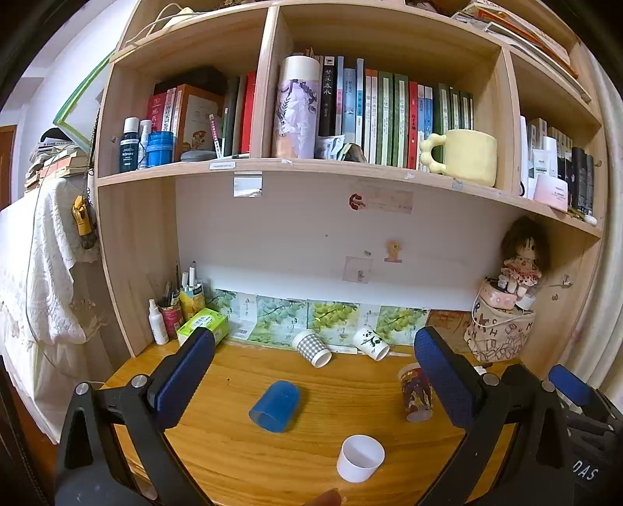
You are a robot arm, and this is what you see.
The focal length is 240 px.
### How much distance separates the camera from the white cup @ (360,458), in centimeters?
Roughly 25.9 cm from the viewpoint.

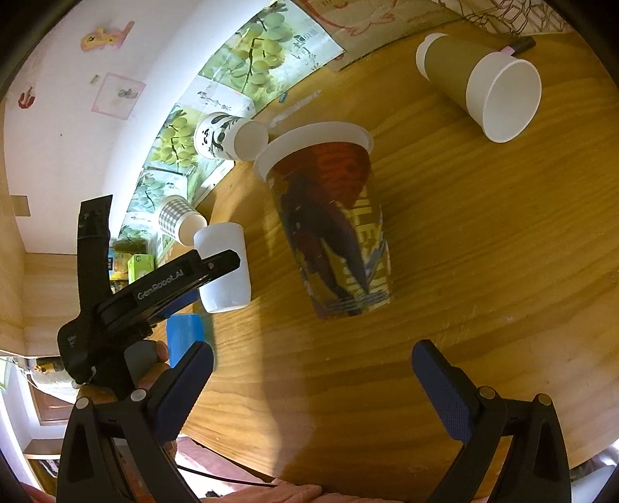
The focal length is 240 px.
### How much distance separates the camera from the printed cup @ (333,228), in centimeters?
Roughly 13.0 cm from the viewpoint.

